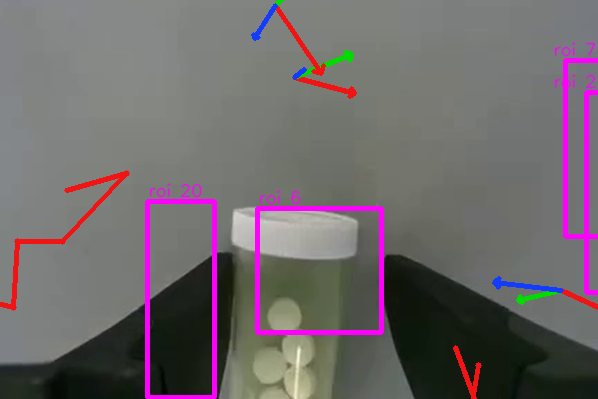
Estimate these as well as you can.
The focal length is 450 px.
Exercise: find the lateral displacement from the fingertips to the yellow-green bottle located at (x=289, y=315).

Left by 0.5cm

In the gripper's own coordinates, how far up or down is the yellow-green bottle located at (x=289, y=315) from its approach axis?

Down by 0.4cm

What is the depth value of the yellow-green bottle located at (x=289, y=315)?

Approximately 10.1cm

